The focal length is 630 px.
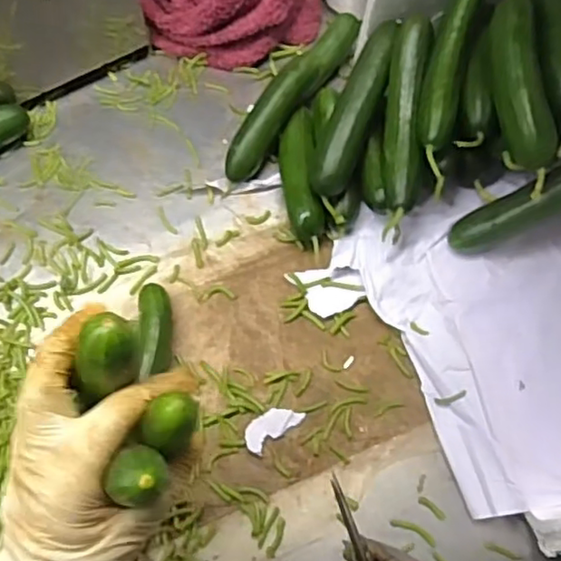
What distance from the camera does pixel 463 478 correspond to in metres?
0.46

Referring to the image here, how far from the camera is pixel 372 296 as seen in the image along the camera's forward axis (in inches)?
20.01

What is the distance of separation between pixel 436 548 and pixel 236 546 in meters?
0.14

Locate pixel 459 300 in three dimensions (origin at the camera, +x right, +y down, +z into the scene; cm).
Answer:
(13.9, 1.6, 49.5)

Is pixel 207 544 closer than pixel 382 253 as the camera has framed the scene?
Yes

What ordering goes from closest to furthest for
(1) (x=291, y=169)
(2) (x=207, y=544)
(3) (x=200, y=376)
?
(2) (x=207, y=544) < (3) (x=200, y=376) < (1) (x=291, y=169)

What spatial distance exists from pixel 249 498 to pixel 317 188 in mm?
246

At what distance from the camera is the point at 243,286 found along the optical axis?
52.0 cm

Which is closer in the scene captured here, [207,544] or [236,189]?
[207,544]

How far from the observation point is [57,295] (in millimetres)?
512

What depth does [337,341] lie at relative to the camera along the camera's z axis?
50.3cm

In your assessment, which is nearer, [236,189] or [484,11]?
[484,11]

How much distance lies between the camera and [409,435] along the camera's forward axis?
0.47m

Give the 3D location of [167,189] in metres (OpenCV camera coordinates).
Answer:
(-0.101, -0.080, 0.556)

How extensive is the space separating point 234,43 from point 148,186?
16.0 centimetres

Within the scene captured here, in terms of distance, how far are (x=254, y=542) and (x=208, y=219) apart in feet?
0.88

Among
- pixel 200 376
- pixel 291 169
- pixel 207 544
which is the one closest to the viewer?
pixel 207 544

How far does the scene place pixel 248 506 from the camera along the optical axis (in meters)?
0.45

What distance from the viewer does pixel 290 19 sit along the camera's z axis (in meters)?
0.60

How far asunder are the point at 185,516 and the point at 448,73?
376mm

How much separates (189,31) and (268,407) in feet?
1.16

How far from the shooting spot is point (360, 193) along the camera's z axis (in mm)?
527

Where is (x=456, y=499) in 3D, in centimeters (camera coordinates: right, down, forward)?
(12.8, 16.1, 45.6)
